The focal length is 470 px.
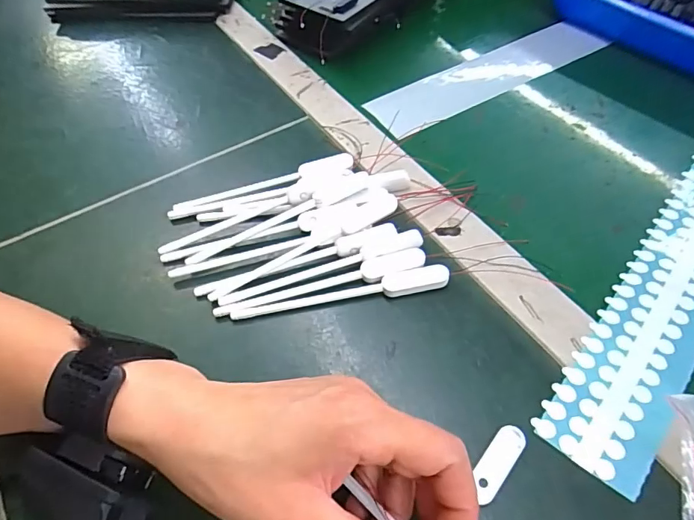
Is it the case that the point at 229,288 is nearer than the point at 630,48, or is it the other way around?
the point at 229,288

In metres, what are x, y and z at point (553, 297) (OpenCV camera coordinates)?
(0.137, 0.025, 0.313)

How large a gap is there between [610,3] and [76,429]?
571mm

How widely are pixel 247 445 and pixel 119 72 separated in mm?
441

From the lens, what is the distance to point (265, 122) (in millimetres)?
430

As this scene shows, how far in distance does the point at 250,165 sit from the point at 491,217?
7.84 inches

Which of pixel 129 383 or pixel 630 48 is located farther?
pixel 630 48

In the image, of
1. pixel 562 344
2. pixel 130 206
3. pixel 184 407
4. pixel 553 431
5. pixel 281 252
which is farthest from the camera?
pixel 130 206

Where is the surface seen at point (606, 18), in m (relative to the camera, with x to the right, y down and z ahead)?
(0.266, -0.248, 0.484)

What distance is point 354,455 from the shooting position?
0.185m

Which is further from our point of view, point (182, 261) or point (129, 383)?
point (182, 261)

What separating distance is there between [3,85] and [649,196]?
60.6 cm

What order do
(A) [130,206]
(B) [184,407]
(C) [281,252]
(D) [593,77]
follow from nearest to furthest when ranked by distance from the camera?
(B) [184,407]
(C) [281,252]
(A) [130,206]
(D) [593,77]

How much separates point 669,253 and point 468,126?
18.3 centimetres

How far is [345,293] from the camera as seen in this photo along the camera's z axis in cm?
31.7

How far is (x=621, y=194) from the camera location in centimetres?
37.2

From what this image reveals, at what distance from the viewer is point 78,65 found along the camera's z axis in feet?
1.631

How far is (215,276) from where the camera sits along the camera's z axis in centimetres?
32.7

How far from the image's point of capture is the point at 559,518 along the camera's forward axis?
9.35 inches

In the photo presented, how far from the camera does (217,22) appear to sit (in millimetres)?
533

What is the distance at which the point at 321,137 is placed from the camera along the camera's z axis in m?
0.412

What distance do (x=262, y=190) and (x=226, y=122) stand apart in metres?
0.103

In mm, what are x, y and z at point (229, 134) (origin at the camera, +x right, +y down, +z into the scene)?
(-104, -112, 420)
